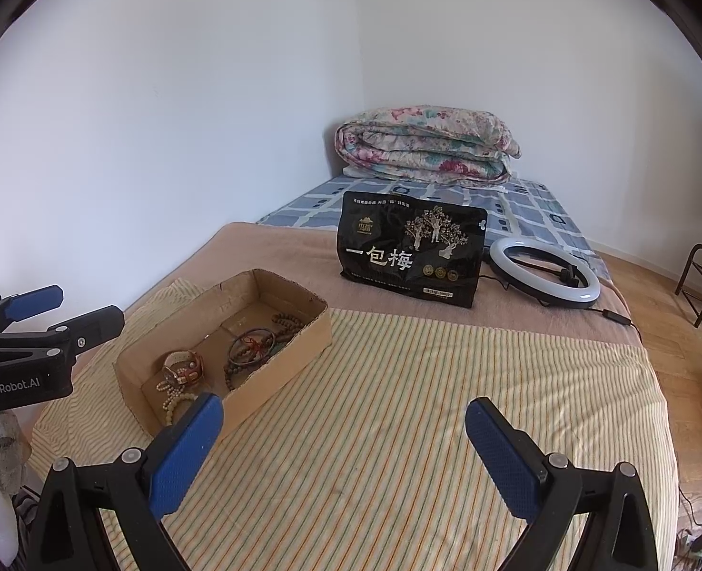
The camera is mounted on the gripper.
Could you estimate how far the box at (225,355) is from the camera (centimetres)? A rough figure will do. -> The box at (225,355) sits about 36 centimetres away.
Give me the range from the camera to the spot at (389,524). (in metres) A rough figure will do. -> Around 0.19 metres.
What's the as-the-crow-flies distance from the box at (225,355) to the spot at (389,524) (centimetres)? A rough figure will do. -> Roughly 29 centimetres in a straight line.
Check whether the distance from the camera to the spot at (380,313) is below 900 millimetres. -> yes
